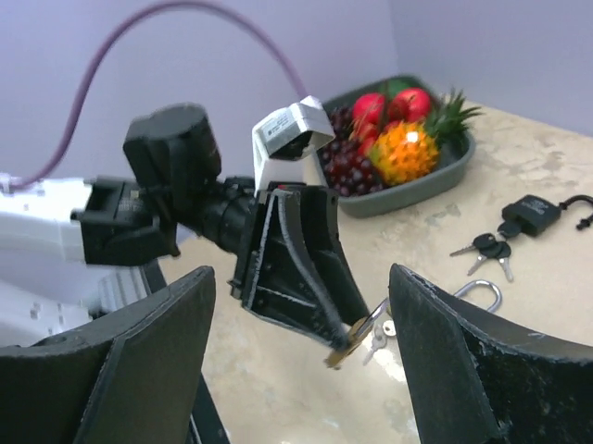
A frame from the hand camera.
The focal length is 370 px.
What's the camera's distance to the point at <59, 322>? 41.7 centimeters
Depth to the point at <539, 96>, please. 60.9 centimeters
Please report the distance between the lens and the point at <399, 191>. 55.7 centimeters
Let me know the depth of the point at <454, 156>. 60.8 centimeters
depth check: the point at <283, 228> vs the point at <345, 168>, which is farther The point at <345, 168>
The point at <97, 111> is how far from the camera? 60.6 centimeters
